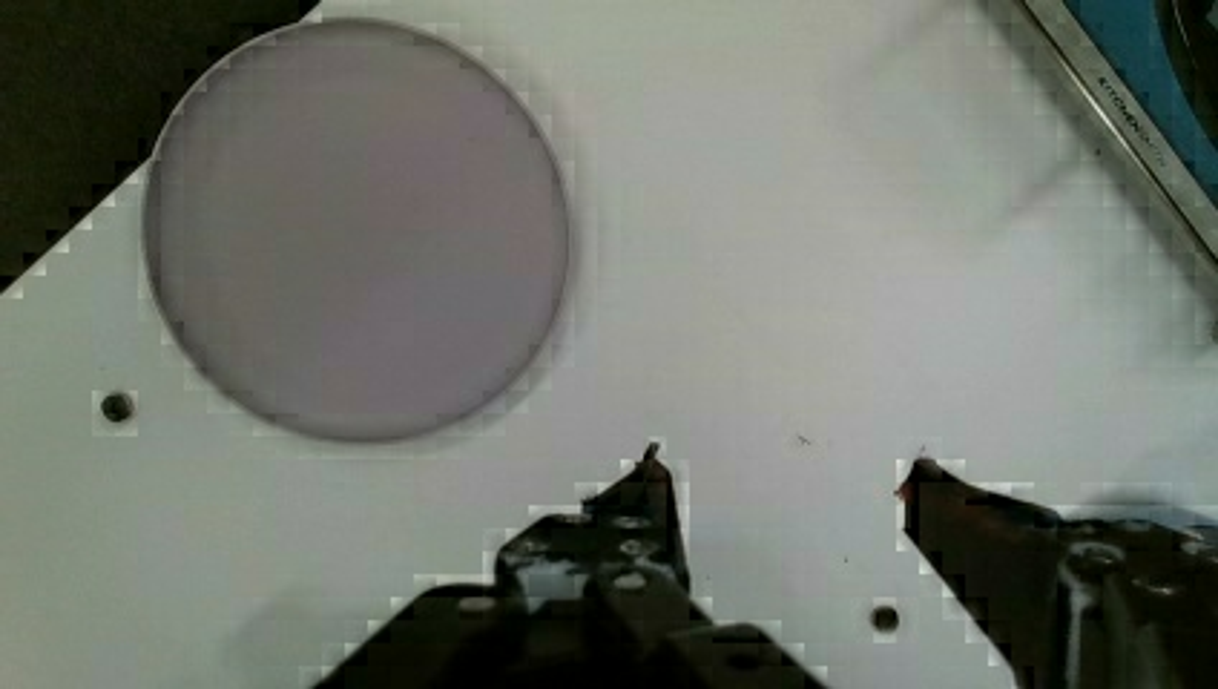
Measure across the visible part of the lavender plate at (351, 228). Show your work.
True size: about 22.8 cm
Opposite edges: (145, 229), (567, 229)
Apparent size = 567 - 145 = 422 px
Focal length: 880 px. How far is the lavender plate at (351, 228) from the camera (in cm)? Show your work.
Depth = focal length * true size / apparent size = 880 * 22.8 / 422 = 47.5 cm
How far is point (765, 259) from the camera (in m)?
0.53
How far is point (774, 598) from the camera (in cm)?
52.7
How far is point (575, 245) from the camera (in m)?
0.53
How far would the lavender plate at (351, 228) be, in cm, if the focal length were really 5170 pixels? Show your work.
Depth = focal length * true size / apparent size = 5170 * 22.8 / 422 = 279.3 cm
